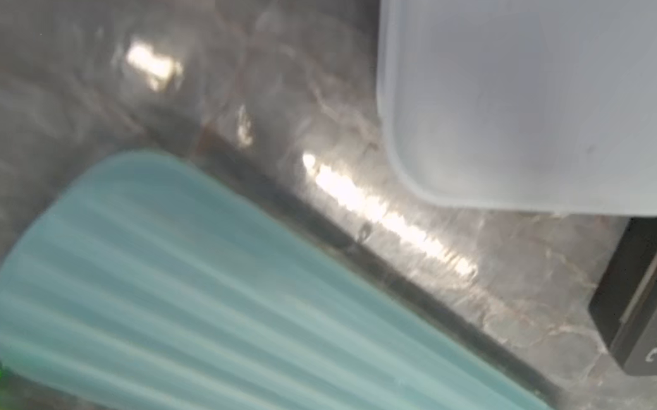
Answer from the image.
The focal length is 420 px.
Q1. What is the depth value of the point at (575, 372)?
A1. 172mm

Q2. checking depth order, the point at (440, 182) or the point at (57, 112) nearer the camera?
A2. The point at (440, 182)

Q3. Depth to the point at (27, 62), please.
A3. 116mm

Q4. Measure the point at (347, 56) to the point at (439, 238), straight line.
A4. 61mm

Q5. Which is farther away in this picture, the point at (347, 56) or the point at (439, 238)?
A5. The point at (439, 238)

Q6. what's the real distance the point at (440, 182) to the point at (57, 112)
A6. 95mm

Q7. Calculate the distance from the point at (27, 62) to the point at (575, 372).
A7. 212mm

